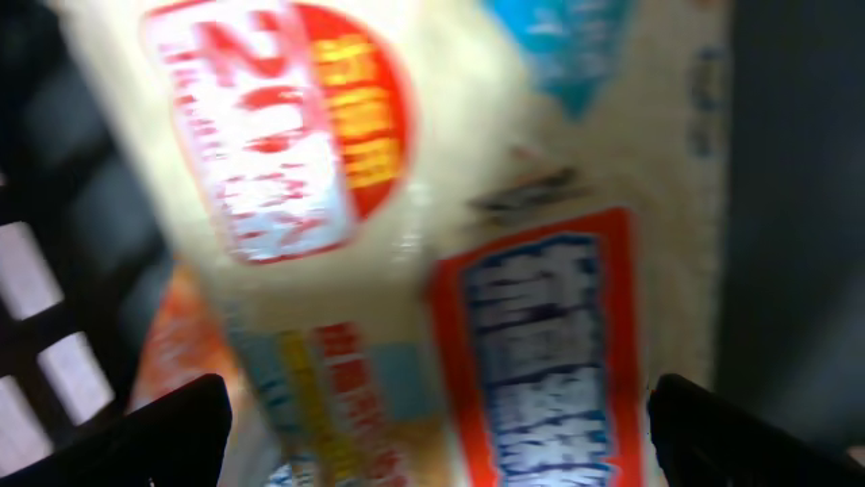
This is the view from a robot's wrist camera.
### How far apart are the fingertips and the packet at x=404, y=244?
It measures 3.9 centimeters.

